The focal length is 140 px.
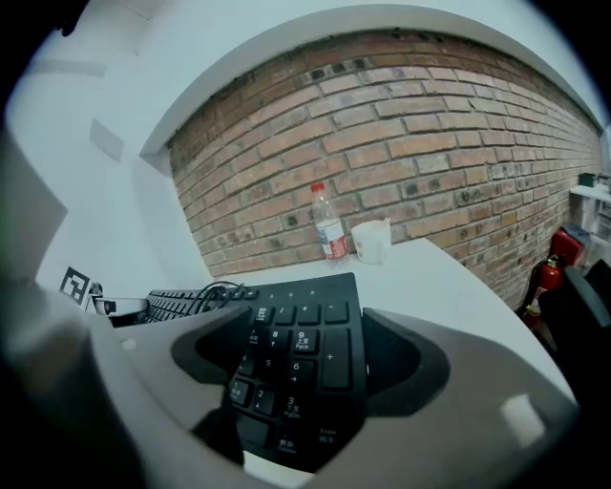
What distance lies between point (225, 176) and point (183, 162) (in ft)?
0.871

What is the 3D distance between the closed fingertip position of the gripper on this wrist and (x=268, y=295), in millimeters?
31

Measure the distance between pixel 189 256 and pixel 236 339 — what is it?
2.203ft

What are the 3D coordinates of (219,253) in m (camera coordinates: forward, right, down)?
(0.563, -0.371, 0.053)

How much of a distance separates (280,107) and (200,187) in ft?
1.375

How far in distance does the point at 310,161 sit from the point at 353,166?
119 millimetres

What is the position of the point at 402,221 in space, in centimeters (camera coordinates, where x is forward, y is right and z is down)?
(36.9, 27.5, -5.7)

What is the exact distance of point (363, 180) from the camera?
1.189 ft

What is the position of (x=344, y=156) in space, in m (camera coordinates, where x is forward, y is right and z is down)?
(0.352, 0.102, -0.229)

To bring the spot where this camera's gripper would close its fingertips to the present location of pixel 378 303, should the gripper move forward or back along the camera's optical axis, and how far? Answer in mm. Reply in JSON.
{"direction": "forward", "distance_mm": 116}

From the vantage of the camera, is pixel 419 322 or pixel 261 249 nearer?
pixel 419 322

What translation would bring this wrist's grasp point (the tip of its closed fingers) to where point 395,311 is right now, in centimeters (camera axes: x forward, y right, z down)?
(8.6, 14.6, 5.7)

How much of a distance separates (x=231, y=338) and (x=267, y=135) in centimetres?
48.8

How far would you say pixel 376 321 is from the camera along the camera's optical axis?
79 millimetres

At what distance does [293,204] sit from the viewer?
428mm

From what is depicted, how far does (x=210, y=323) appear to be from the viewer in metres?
0.067

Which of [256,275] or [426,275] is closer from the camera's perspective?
[426,275]

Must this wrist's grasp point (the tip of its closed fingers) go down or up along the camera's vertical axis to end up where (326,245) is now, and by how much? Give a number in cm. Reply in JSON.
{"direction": "up", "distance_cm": 4.1}

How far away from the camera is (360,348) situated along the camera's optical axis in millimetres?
79

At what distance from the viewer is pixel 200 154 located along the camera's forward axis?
0.438 metres

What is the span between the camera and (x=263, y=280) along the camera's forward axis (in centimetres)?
45.0

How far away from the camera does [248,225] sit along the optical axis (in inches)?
19.13

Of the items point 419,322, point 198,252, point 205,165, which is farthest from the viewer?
point 198,252

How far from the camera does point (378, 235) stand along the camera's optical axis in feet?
1.008

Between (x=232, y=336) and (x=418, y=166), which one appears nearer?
(x=232, y=336)

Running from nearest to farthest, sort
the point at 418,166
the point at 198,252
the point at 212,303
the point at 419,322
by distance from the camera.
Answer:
the point at 419,322
the point at 212,303
the point at 418,166
the point at 198,252

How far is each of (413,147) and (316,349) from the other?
48.2cm
